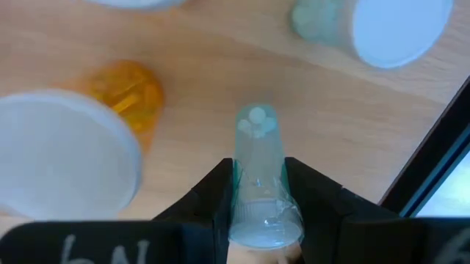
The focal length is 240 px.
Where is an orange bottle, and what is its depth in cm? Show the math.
Location: (125, 95)
Endpoints: (100, 68), (158, 120)
Apparent size = sqrt((158 - 100)^2 + (120 - 68)^2) = 78 px
True size: about 3.7 cm
Distance = focal length * true size / apparent size = 240 * 3.7 / 78 = 11.4 cm
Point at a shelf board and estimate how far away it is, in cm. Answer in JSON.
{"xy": [220, 66], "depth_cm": 12.0}
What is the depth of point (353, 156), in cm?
15.2
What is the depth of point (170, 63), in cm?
11.8
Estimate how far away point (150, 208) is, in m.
0.158
